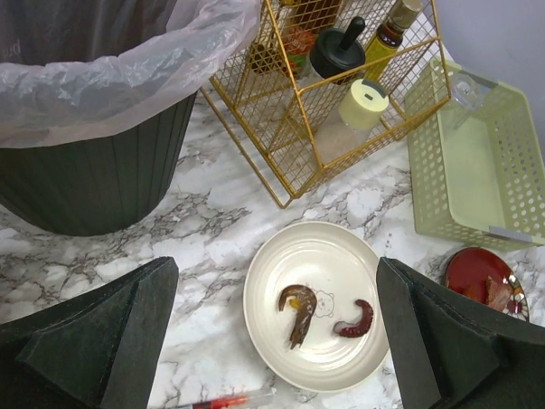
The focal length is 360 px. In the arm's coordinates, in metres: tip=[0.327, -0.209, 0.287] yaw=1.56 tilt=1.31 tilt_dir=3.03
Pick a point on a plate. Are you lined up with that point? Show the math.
Plate: at (316, 361)
Going straight down, the gripper lands at: (199, 334)
Gap right in the image ≈ 0.138 m
Gap up in the image ≈ -0.026 m
Image right, in the arm's axes = (cos(yaw), sin(yaw)) = (cos(1.56), sin(1.56)) = (0.011, 1.000)
Image up, in the arm's axes = (-sin(yaw), cos(yaw)) = (-1.000, 0.011)
Move = gap right × image right + gap up × image up = 0.138 × (0.011, 1.000) + (-0.026) × (-1.000, 0.011) = (0.028, 0.138) m
Target = tip + move = (0.327, -0.209) + (0.028, 0.138) = (0.355, -0.071) m
Distance to move = √(0.028² + 0.138²) = 0.141 m
Lined up (within 0.02 m)? 0.141 ≥ 0.02, so no
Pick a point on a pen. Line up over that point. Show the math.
Pen: at (203, 407)
Going straight down, the gripper lands at: (199, 334)
Gap right in the image ≈ 0.011 m
Gap up in the image ≈ -0.071 m
Image right, in the arm's axes = (cos(yaw), sin(yaw)) = (cos(1.56), sin(1.56)) = (0.011, 1.000)
Image up, in the arm's axes = (-sin(yaw), cos(yaw)) = (-1.000, 0.011)
Move = gap right × image right + gap up × image up = 0.011 × (0.011, 1.000) + (-0.071) × (-1.000, 0.011) = (0.071, 0.010) m
Target = tip + move = (0.327, -0.209) + (0.071, 0.010) = (0.398, -0.199) m
Distance to move = √(0.071² + 0.010²) = 0.072 m
Lined up before the move (within 0.02 m)? 0.072 ≥ 0.02, so no
